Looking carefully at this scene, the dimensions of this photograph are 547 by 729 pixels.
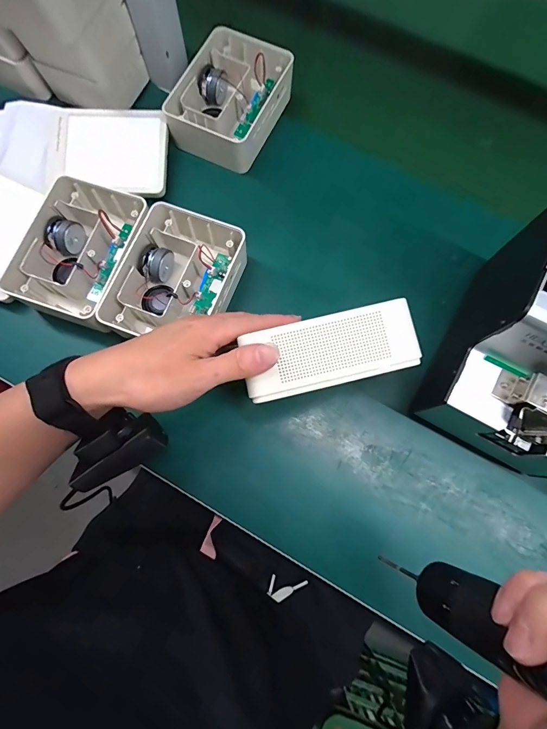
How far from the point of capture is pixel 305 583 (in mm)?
430

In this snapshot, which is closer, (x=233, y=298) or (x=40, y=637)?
(x=40, y=637)

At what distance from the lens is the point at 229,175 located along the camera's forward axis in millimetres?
432

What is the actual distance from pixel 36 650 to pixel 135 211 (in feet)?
1.242

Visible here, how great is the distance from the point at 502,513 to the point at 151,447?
331 mm

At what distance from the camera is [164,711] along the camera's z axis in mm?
248

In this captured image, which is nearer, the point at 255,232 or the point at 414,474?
the point at 414,474

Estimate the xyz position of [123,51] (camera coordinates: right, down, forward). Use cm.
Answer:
(-16.9, -35.3, 40.2)

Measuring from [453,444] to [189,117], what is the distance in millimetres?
466

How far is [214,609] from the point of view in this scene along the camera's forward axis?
35.3 centimetres

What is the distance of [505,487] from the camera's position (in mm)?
353

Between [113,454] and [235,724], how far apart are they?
0.727ft

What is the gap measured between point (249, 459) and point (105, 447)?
0.146 m

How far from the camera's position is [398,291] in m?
0.414

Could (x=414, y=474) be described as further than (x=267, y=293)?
No

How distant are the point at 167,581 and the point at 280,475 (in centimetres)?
14.6

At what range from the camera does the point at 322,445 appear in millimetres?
360

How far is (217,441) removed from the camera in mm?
359

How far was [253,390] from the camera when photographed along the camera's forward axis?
273 mm

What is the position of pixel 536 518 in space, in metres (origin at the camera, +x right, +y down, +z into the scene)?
(0.253, 0.147, 0.341)

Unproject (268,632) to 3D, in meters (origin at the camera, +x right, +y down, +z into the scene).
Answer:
(-0.005, 0.294, 0.391)

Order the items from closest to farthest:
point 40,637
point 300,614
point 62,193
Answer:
1. point 40,637
2. point 62,193
3. point 300,614

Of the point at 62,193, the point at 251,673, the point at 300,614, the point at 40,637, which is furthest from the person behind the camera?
the point at 300,614
